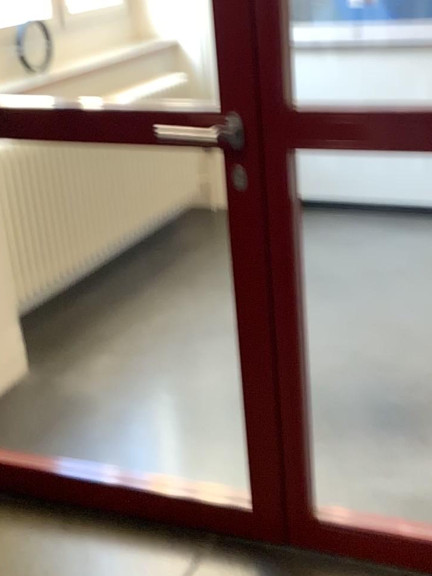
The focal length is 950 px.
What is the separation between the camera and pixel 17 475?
267cm

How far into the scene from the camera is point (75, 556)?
2405 mm

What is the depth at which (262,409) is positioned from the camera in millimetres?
2237

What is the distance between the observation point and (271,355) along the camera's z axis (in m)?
2.18

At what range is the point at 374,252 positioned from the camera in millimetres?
4263

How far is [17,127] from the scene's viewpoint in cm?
207

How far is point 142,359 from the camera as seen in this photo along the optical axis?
11.2 feet

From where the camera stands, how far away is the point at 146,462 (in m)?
2.76

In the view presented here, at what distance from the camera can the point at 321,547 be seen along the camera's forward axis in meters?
2.30

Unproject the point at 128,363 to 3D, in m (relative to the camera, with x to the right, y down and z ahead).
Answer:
(-0.31, 0.27, 3.39)

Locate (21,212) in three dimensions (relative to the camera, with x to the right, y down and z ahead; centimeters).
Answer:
(-73, -28, 362)

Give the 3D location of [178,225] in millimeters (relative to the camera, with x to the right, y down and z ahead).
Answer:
(-188, -309, 4779)
